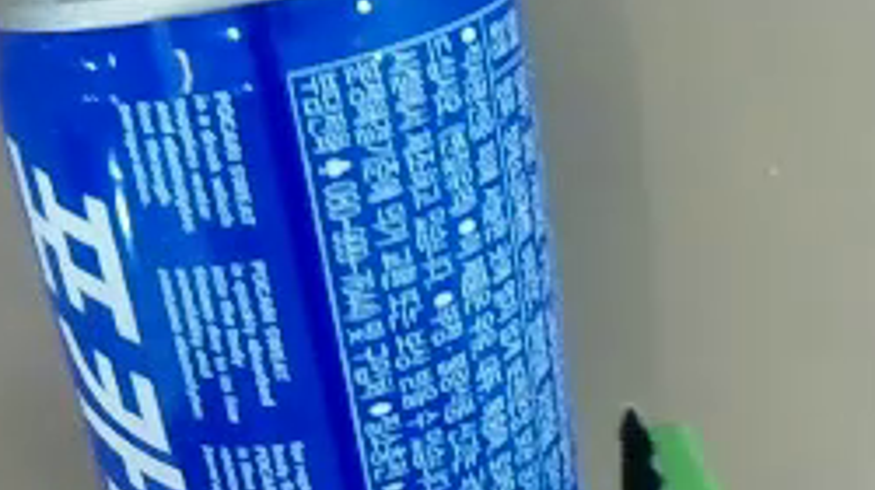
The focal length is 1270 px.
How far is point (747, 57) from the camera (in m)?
0.15
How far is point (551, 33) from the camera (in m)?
0.15
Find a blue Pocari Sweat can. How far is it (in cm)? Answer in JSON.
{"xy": [264, 99], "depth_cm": 10.1}
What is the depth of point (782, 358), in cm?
16.7
